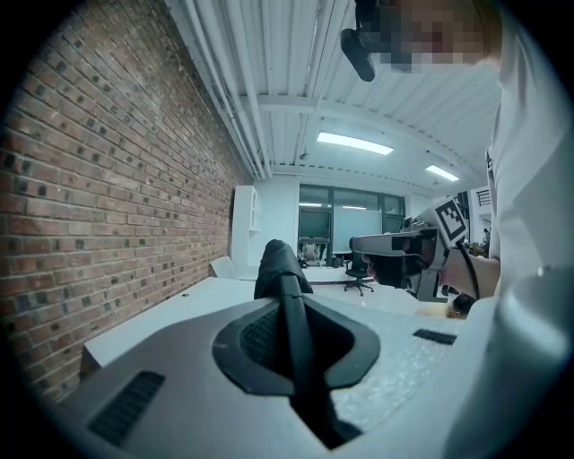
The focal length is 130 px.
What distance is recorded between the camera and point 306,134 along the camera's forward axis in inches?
79.67

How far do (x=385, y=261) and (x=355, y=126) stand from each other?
2.383 metres

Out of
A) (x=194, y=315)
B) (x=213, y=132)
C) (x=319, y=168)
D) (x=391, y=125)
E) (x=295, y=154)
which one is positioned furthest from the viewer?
(x=319, y=168)

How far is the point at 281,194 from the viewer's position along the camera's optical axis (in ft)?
10.408

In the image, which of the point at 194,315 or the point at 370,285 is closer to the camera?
the point at 194,315

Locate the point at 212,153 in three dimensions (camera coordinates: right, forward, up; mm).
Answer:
(-796, 1218, 790)

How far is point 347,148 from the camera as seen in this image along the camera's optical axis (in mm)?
2261

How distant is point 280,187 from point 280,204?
42.5 centimetres

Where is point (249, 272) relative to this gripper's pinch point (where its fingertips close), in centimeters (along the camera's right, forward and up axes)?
(-53.9, 171.2, -56.6)

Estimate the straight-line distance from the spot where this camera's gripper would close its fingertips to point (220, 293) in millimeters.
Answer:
1106

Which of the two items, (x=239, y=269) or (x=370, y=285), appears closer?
(x=239, y=269)

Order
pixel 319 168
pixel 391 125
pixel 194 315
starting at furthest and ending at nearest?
pixel 319 168, pixel 391 125, pixel 194 315

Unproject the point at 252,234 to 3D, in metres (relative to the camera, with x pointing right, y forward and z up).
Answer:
(-0.663, 2.515, -0.117)

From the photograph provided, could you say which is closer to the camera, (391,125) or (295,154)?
(391,125)

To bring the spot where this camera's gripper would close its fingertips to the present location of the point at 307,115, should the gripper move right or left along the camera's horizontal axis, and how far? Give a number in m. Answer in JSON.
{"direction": "right", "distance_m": 0.275}

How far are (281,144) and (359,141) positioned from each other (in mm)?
1436

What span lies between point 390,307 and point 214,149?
343.6cm

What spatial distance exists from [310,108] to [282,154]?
149.2 centimetres

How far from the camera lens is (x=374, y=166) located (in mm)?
2729

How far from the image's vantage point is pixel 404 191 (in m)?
3.337

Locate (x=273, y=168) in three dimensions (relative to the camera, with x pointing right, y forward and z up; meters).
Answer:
(-0.349, 3.125, 1.471)

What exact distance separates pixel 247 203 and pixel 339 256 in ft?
9.204

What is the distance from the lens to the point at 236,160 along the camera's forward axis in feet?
6.318

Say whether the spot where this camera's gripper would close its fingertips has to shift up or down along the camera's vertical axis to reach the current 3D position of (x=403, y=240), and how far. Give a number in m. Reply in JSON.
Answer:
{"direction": "up", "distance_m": 0.036}

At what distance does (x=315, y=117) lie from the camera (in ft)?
5.227

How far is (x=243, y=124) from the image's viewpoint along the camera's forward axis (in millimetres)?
1351

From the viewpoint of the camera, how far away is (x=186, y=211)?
954mm
